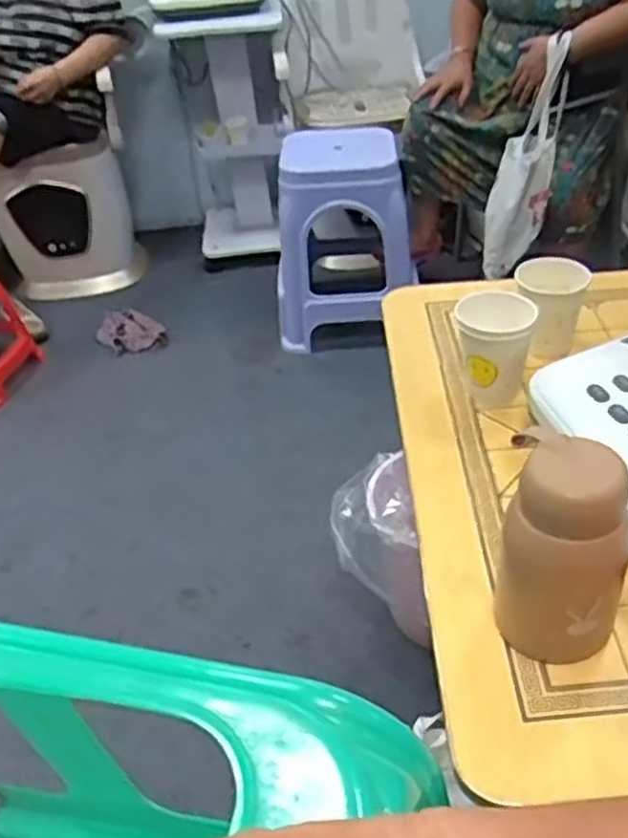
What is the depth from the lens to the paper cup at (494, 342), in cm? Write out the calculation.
Edges: (494, 288), (494, 410)
Real span parallel to the image plane ~ 10.9 cm
Apparent span = 410 - 288 = 122 px
Focal length ~ 760 px
Depth = focal length * real span / apparent span = 760 * 10.9 / 122 = 67.9 cm
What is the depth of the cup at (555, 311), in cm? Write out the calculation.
Edges: (552, 256), (552, 361)
Real span parallel to the image plane ~ 9.8 cm
Apparent span = 361 - 256 = 105 px
Depth = focal length * real span / apparent span = 760 * 9.8 / 105 = 70.9 cm
